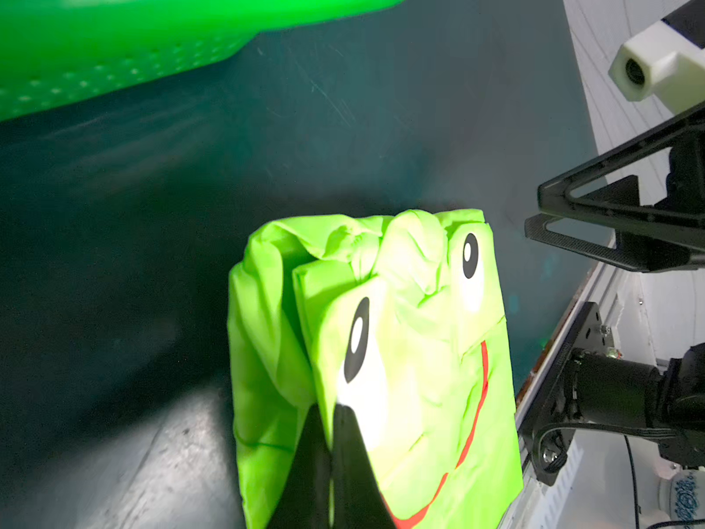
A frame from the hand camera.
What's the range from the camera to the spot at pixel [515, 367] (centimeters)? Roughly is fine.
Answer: Approximately 27 centimeters.
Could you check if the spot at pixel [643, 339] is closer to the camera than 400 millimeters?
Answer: no
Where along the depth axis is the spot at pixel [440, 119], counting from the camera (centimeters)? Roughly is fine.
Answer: The spot at pixel [440, 119] sits about 22 centimeters away.
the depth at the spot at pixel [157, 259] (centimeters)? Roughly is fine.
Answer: The depth is 11 centimeters.
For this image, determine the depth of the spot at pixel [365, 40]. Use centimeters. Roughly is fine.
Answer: The camera is 18 centimeters from the spot at pixel [365, 40].
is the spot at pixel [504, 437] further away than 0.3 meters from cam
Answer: no
